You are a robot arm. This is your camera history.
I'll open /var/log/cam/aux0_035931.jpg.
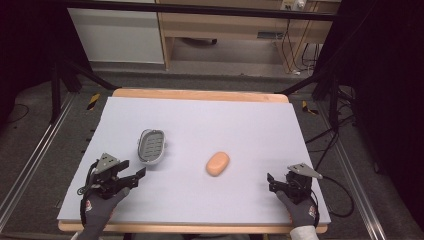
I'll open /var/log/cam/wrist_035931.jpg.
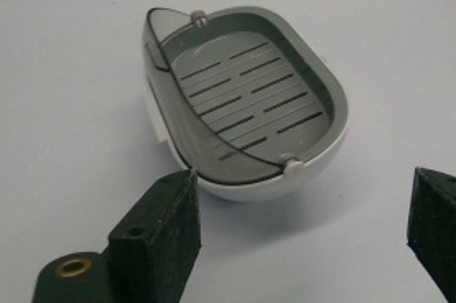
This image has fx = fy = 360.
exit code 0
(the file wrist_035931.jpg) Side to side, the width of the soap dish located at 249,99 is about 104 millimetres.
